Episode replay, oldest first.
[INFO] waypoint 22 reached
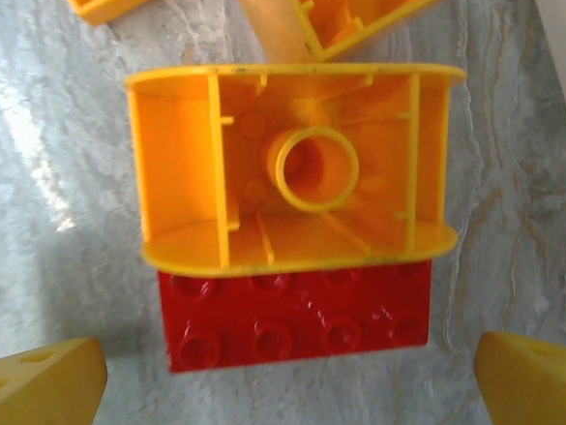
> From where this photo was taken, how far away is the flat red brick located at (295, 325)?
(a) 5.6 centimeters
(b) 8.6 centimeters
(b) 8.6 centimeters
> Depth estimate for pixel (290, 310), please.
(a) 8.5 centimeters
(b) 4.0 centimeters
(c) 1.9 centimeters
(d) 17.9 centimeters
(a) 8.5 centimeters
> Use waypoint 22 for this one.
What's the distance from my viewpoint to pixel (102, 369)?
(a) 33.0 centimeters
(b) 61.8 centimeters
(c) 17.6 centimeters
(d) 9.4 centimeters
(d) 9.4 centimeters
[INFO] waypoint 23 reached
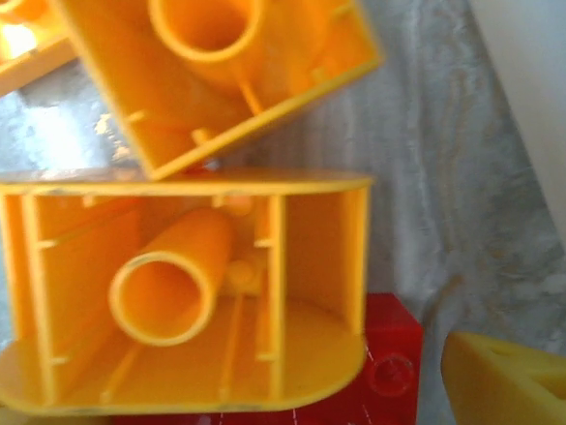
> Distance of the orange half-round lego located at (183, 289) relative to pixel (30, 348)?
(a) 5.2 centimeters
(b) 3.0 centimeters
(b) 3.0 centimeters
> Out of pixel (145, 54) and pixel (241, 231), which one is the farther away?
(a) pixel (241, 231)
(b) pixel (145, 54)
(a) pixel (241, 231)
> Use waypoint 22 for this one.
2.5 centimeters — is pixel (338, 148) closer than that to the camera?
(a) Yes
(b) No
(b) No
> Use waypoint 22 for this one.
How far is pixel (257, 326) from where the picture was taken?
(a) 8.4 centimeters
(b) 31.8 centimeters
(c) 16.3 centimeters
(a) 8.4 centimeters
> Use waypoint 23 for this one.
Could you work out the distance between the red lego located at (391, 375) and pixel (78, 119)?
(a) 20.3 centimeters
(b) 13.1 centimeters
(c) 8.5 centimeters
(c) 8.5 centimeters
